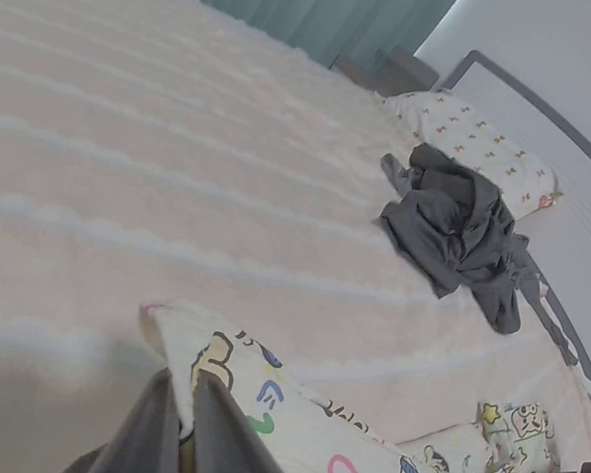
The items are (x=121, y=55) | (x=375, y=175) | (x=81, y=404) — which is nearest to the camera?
(x=81, y=404)

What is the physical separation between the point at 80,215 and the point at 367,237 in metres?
0.33

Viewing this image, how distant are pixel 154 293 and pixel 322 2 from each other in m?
1.53

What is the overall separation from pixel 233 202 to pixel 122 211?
0.11 metres

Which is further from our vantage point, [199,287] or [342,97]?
[342,97]

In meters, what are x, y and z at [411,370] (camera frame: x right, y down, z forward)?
(0.110, 0.122, 0.309)

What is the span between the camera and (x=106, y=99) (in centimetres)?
26.8

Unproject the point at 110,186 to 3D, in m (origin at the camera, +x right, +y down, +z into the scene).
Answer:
(-0.130, -0.035, 0.210)

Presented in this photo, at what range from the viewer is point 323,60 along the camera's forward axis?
1609mm

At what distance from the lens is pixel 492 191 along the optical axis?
0.53 metres

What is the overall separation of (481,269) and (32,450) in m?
0.62

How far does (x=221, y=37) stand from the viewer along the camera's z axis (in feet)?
2.12

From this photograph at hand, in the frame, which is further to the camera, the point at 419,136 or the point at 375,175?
the point at 419,136

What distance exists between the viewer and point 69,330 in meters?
0.14

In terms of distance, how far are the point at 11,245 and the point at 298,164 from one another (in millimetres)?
347

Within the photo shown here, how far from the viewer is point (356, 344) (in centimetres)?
28.3

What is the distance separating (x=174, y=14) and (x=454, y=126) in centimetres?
107.7

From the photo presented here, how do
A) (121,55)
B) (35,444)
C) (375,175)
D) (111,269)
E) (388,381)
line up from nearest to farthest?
1. (35,444)
2. (111,269)
3. (388,381)
4. (121,55)
5. (375,175)

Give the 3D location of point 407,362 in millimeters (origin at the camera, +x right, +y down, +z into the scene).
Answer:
(107, 115, 313)

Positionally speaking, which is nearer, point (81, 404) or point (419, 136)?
point (81, 404)

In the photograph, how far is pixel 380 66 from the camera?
1731 mm

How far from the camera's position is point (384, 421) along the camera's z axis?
0.822ft

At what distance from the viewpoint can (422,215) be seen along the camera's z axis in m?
0.53
